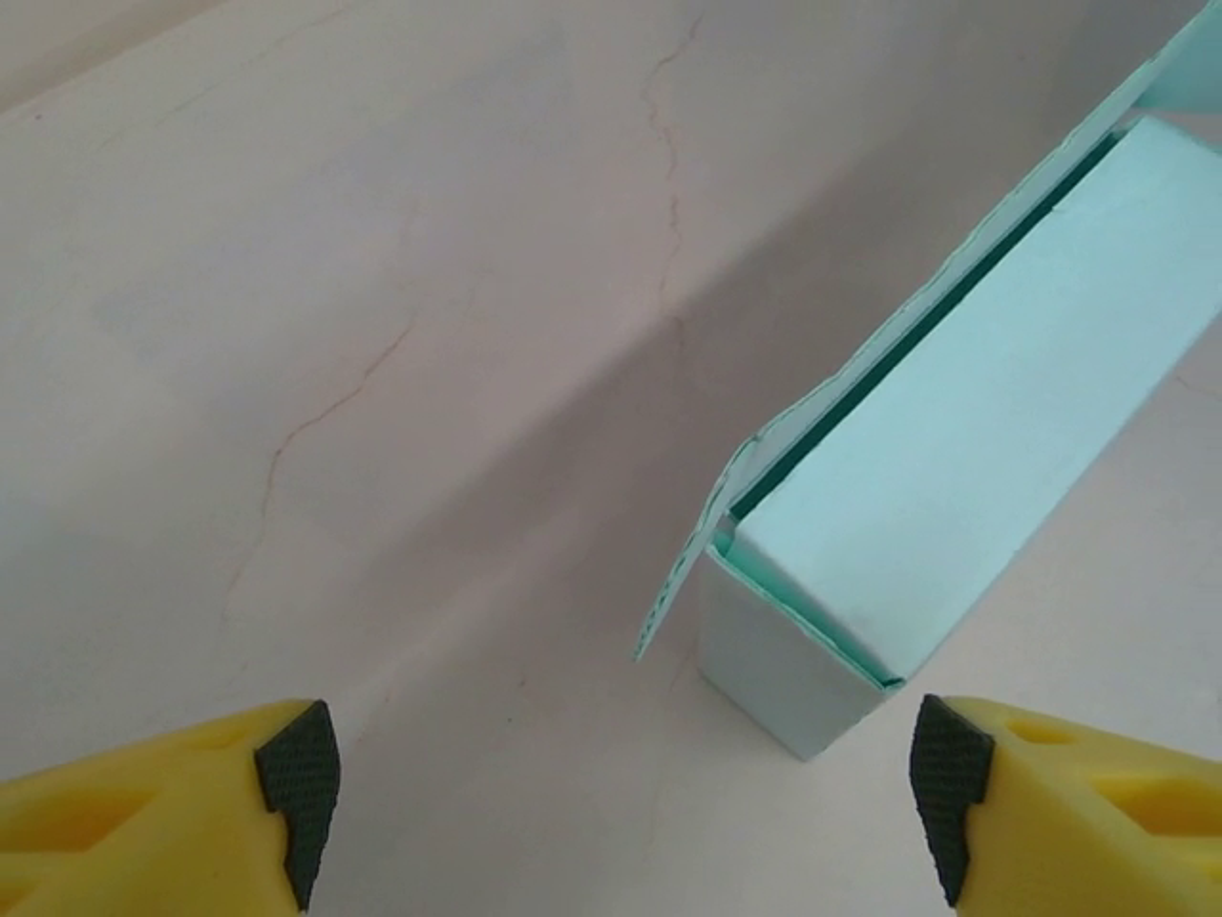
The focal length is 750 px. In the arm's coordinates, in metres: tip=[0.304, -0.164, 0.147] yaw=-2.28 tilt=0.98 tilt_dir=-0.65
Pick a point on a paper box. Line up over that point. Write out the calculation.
Paper box: pixel (860, 524)
Where the gripper would land: (666, 824)
Gap right in the image ≈ 0.040 m
Gap up in the image ≈ 0.041 m
Image right, in the arm's axes = (cos(yaw), sin(yaw)) = (cos(-2.28), sin(-2.28)) = (-0.651, -0.759)
Image up, in the arm's axes = (-sin(yaw), cos(yaw)) = (0.759, -0.651)
Move = gap right × image right + gap up × image up = 0.040 × (-0.651, -0.759) + 0.041 × (0.759, -0.651) = (0.005, -0.057) m
Target = tip + move = (0.304, -0.164) + (0.005, -0.057) = (0.309, -0.221) m
Distance to move = √(0.005² + (-0.057)²) = 0.057 m
Already lined up (within 0.02 m)? 0.057 ≥ 0.02, so no
